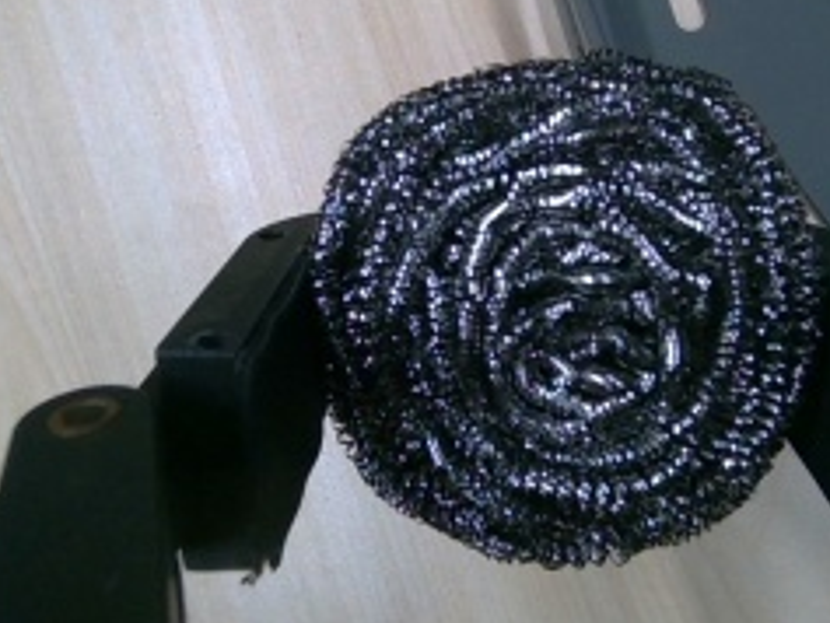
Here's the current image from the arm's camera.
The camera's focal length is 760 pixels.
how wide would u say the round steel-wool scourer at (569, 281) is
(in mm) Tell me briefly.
The physical width of the round steel-wool scourer at (569, 281) comes out to 45 mm.
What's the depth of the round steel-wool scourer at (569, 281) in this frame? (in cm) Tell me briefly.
The camera is separated from the round steel-wool scourer at (569, 281) by 6.5 cm.
